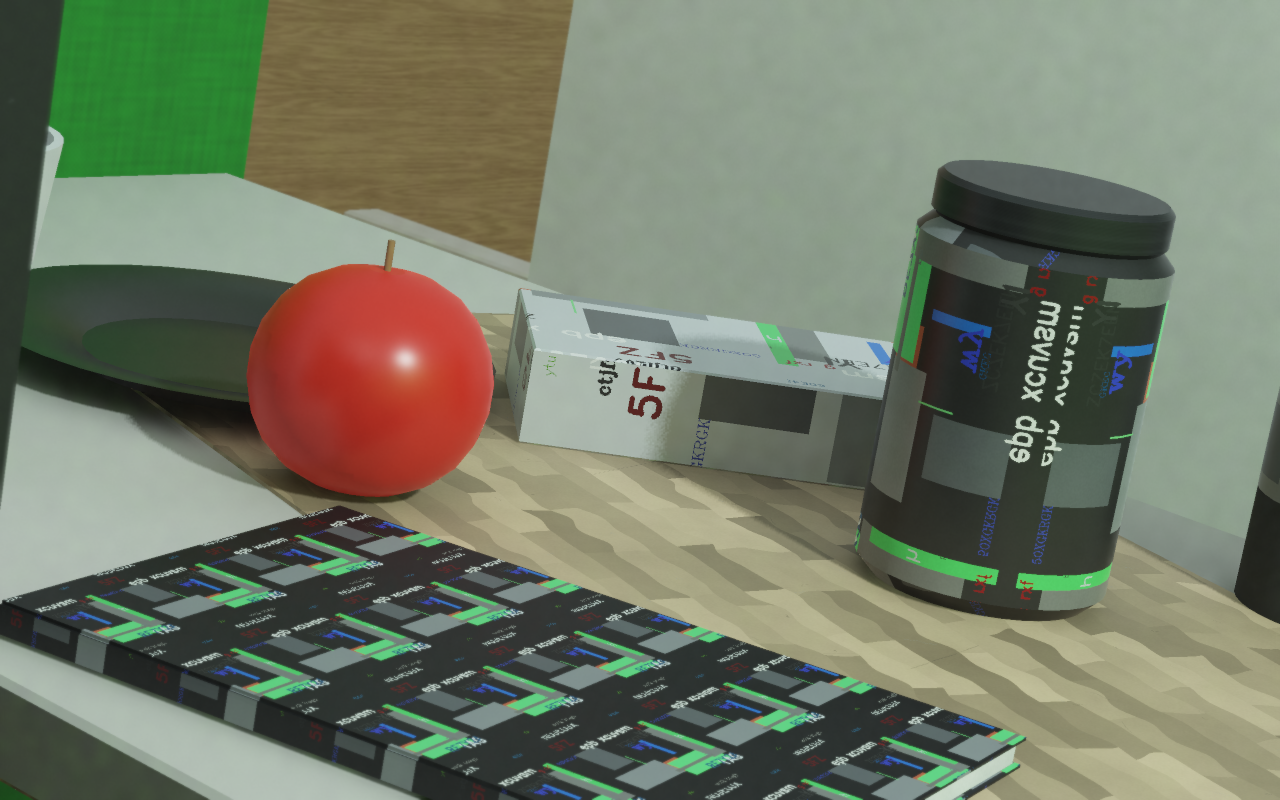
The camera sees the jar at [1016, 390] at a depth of 1.024 m.
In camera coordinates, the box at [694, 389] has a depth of 1.161 m.
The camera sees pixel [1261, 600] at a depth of 1.106 m.
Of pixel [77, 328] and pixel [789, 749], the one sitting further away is pixel [77, 328].
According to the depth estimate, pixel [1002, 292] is 1.019 m from the camera.
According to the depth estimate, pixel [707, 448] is 1.167 m from the camera.
